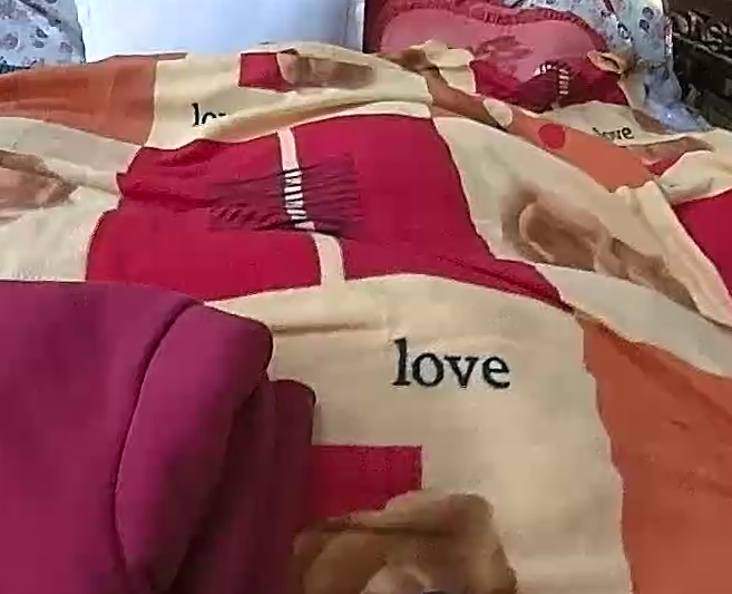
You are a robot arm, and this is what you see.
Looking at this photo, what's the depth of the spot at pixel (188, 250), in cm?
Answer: ~37.1 cm
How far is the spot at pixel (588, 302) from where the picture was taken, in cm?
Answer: ~37.0 cm
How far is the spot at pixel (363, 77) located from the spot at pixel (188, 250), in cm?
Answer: ~33.7 cm
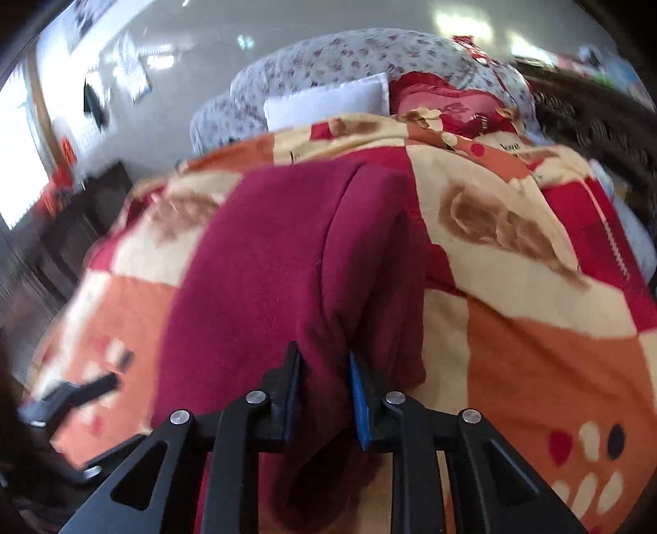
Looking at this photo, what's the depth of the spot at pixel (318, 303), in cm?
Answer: ~11.9 cm
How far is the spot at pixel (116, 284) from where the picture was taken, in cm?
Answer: ~32.3 cm
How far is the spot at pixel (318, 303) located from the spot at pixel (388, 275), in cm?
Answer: ~4.6 cm
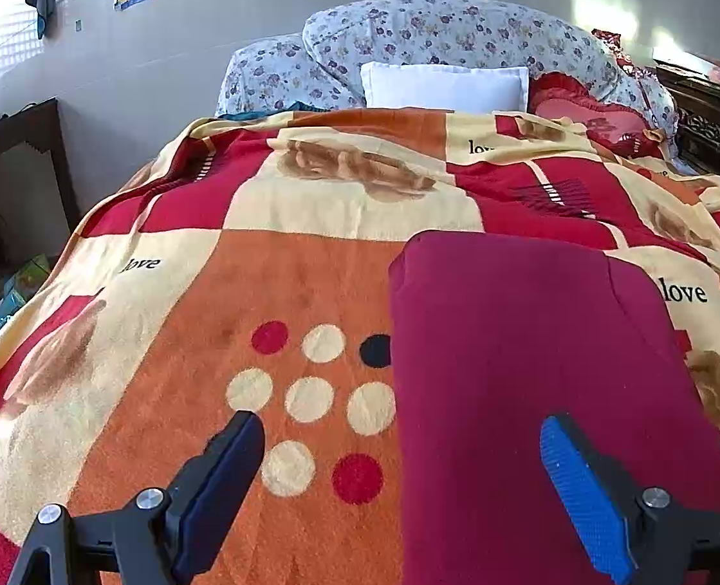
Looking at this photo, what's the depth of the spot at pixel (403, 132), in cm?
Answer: ~58.4 cm
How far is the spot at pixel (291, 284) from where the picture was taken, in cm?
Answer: ~33.4 cm
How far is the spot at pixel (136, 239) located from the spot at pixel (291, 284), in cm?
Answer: ~21.1 cm
